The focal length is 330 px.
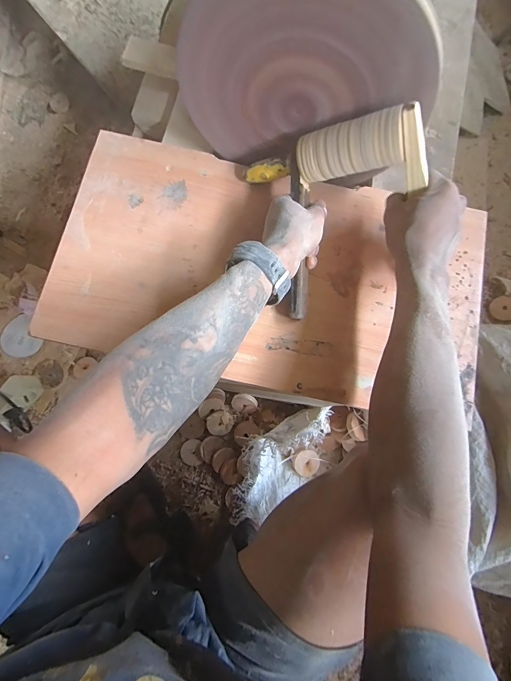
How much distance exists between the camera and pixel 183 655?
11.42 inches

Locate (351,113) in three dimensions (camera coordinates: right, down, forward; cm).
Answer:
(10.2, -24.0, 34.9)

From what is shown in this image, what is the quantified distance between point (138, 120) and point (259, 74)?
25.7cm

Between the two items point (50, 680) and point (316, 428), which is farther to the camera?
point (316, 428)

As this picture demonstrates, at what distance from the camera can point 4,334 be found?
0.747 m

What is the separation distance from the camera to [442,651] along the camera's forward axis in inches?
7.30

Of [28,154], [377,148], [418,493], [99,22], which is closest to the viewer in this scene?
[418,493]

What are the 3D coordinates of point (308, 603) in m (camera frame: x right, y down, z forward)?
(0.053, 0.263, 0.329)

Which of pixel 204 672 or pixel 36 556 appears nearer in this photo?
pixel 36 556

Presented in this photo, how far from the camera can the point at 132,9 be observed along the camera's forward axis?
0.817 metres

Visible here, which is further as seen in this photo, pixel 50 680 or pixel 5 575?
pixel 50 680

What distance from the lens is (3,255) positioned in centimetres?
80.6

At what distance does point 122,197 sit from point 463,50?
60.9 cm

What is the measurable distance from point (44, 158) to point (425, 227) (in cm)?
96.8

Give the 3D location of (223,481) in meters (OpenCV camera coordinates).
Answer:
(-0.063, 0.278, 0.652)

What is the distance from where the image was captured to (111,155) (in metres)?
0.446

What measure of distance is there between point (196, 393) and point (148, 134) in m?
0.468

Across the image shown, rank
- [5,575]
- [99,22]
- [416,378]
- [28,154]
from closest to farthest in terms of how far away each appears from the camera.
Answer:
[5,575] < [416,378] < [99,22] < [28,154]

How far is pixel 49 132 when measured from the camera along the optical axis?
888 millimetres

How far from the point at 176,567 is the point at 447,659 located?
19.20 inches

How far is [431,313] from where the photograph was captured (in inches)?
12.26

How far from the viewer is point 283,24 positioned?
0.275 m

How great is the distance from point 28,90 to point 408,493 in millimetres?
1295
